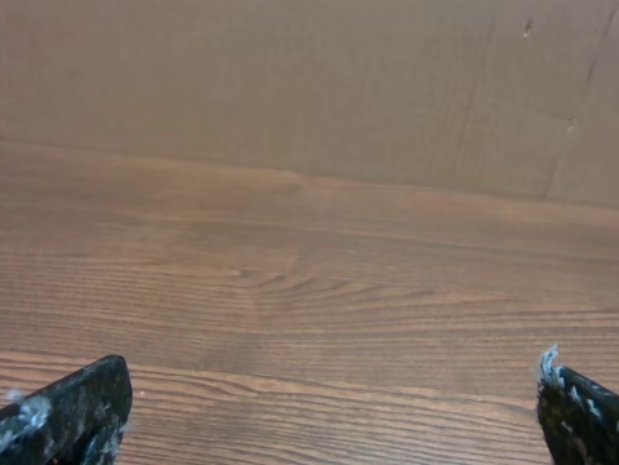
The distance from the camera to point (368, 313) comes out to 36 cm.
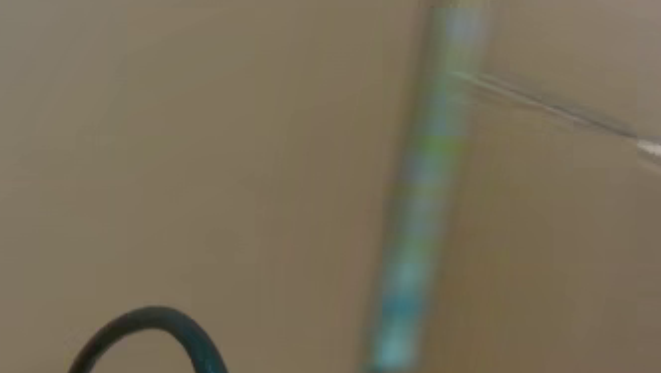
The distance from the camera to point (257, 10) comes out to 57 cm.
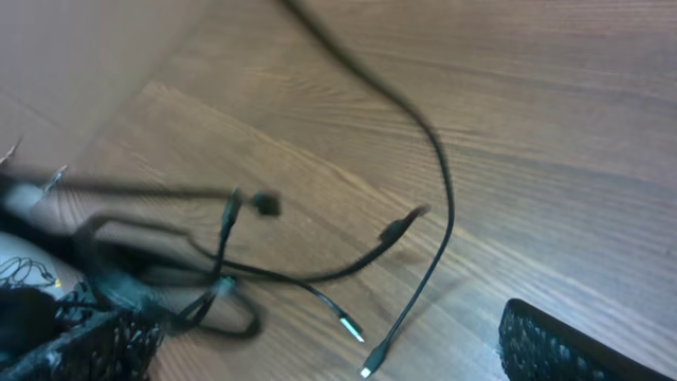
The distance from the camera to point (237, 303) comes out to 44 cm.
